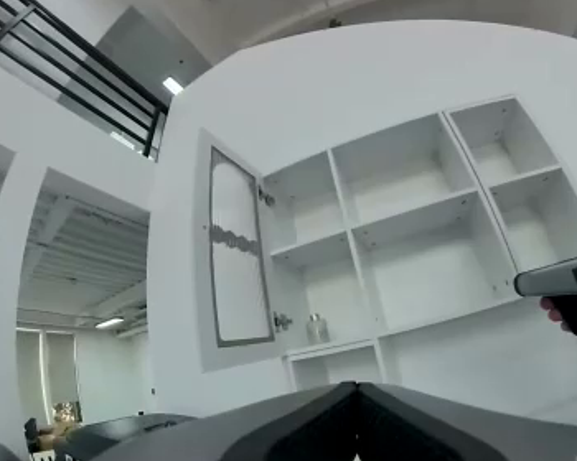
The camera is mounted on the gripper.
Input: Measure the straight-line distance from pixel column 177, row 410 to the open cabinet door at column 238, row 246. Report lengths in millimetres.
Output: Around 1110mm, point to point.
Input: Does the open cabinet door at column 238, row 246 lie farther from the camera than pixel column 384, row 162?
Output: No
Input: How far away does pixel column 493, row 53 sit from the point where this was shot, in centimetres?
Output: Approximately 90.7cm.
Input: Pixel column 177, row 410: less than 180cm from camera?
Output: Yes
